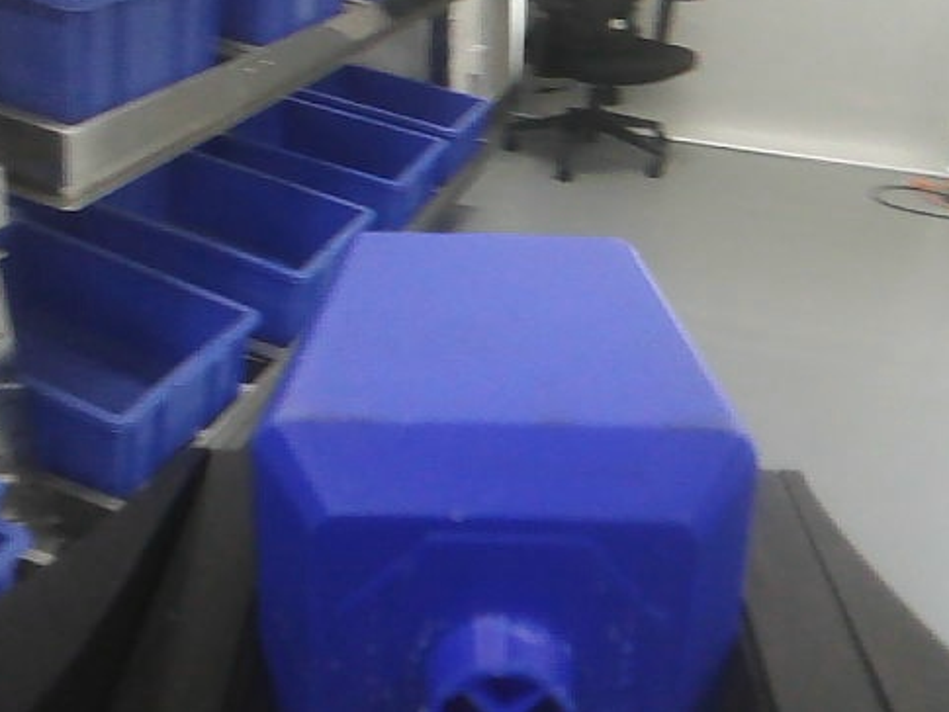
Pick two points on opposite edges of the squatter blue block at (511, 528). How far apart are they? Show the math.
Actual size ≈ 4.3 cm
Edge pixels: (257, 523), (748, 533)
Size in the image = √((748 - 257)² + (533 - 523)²) = 491 px
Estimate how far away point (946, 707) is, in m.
0.076
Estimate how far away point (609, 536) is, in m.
0.080
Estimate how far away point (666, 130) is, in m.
3.600
